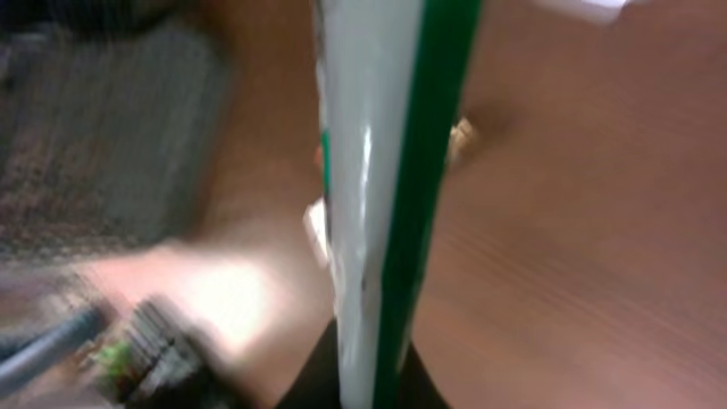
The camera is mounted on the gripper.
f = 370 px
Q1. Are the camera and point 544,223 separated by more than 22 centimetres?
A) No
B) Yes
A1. B

